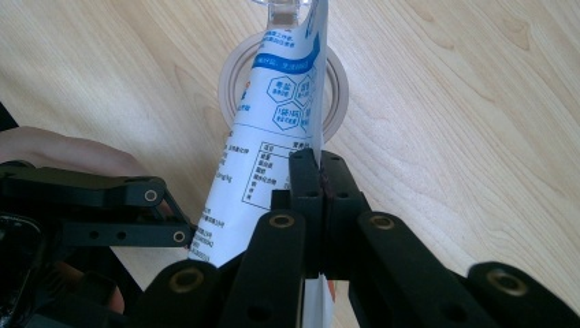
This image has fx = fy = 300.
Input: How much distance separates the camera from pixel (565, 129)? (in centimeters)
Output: 28.8 centimeters.
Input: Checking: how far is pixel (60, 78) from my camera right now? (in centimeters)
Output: 26.0 centimeters.
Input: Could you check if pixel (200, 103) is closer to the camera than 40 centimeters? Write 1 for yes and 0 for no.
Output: 1
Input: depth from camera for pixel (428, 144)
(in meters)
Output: 0.279 meters.
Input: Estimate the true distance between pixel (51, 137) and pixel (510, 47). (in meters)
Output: 0.379 meters.
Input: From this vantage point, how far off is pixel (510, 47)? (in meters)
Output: 0.288 meters.
